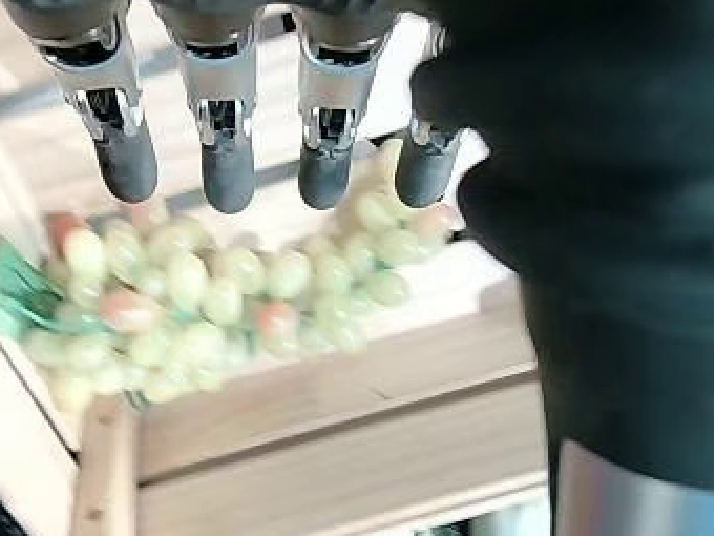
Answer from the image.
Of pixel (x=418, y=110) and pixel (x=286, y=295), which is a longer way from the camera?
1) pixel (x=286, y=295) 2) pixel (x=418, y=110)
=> 1
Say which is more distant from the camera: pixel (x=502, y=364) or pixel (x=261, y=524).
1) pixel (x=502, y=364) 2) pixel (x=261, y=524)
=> 1
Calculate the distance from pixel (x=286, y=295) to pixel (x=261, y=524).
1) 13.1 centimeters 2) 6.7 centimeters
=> 1
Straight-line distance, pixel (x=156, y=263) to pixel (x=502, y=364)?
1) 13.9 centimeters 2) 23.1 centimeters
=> 2
